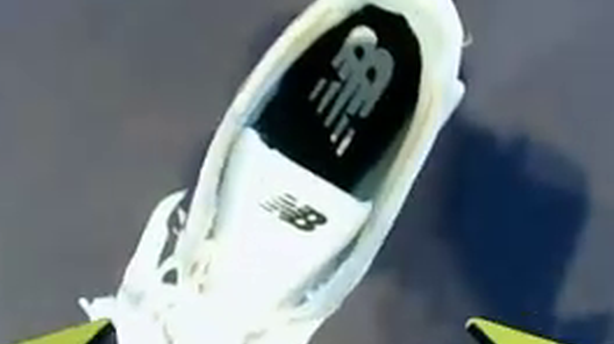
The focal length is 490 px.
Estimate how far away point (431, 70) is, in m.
0.170
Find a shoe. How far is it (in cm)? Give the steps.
Pixel: (247, 259)
Opposite edges: (208, 150), (369, 269)
Size in pixels = sqrt((369 - 208)^2 + (269 - 150)^2) = 200 px
Real size: about 7.7 cm
Depth = focal length * real size / size in pixels = 490 * 7.7 / 200 = 18.9 cm
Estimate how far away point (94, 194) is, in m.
0.292
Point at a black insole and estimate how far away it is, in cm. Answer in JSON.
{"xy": [340, 108], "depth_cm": 23.4}
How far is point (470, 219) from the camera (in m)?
0.267
